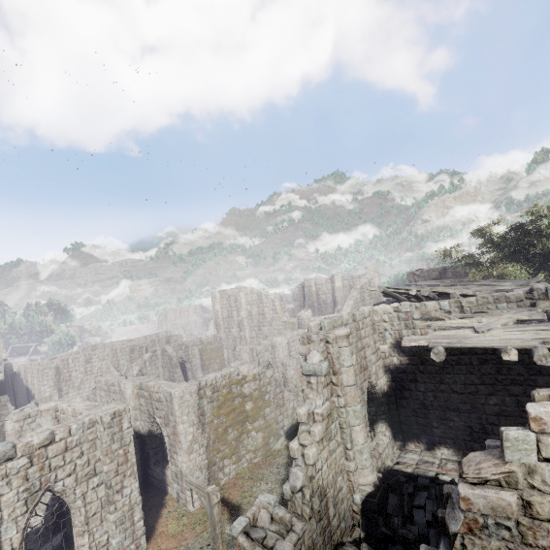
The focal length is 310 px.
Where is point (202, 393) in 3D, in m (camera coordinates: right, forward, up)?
(-4.03, 16.88, -6.63)

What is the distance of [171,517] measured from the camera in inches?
589

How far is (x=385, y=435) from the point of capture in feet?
45.6

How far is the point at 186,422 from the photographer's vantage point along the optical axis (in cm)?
1568

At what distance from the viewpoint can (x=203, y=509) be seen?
15157mm

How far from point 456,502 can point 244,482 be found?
14.9m

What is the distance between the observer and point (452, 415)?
13613 mm

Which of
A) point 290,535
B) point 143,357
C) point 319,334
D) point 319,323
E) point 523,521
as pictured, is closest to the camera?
point 523,521

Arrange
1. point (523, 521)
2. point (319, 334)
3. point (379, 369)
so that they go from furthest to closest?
point (379, 369) → point (319, 334) → point (523, 521)

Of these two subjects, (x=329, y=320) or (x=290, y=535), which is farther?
(x=329, y=320)

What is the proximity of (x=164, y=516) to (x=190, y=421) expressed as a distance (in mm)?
4694

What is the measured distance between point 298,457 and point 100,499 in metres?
9.25

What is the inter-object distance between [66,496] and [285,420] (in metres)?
13.9

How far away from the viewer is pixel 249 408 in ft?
62.4

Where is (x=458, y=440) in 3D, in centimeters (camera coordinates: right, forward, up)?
(811, 1353, -741)

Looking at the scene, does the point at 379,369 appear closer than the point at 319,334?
No

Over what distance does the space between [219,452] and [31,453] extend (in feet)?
30.3

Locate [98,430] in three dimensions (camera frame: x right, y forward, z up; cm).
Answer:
(-728, 1250, -647)

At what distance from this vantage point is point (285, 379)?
2382 cm

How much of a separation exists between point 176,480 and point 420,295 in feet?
52.5

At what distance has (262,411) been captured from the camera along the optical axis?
779 inches

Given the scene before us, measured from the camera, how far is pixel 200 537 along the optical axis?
1326 centimetres
